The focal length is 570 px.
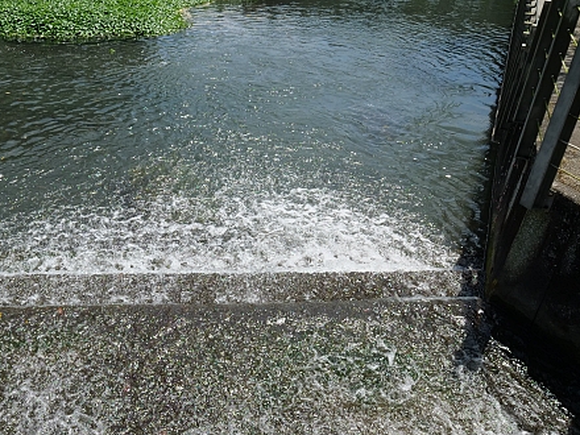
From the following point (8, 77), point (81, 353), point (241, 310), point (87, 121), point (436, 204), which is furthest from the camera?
point (8, 77)

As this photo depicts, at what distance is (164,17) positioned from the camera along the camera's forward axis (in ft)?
52.8

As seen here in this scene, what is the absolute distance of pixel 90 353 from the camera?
14.0 ft

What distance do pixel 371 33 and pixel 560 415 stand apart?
48.3 feet

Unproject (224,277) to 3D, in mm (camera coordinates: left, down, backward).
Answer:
(649, 574, -5416)

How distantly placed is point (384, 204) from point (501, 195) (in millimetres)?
1496

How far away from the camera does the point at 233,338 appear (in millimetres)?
4687

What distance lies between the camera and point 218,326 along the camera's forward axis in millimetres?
4791

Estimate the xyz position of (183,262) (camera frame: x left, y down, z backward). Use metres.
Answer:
(1.11, 0.47, -5.76)

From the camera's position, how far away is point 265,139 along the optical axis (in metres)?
9.11

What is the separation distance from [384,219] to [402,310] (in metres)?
1.97

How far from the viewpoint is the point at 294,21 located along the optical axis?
18341 millimetres

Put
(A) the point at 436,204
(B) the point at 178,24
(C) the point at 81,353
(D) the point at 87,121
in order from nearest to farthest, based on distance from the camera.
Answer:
1. (C) the point at 81,353
2. (A) the point at 436,204
3. (D) the point at 87,121
4. (B) the point at 178,24

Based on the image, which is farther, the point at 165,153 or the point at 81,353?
the point at 165,153

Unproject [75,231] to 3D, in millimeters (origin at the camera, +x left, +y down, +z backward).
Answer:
(2406, 155, -6050)

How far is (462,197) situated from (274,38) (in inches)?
377

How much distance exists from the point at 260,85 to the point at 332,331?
7.87 meters

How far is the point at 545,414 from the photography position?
4384 mm

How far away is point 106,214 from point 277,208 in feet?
6.79

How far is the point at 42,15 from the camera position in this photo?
14.3m

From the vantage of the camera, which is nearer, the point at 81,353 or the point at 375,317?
the point at 81,353

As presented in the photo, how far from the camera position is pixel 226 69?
497 inches

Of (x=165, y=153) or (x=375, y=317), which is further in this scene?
(x=165, y=153)
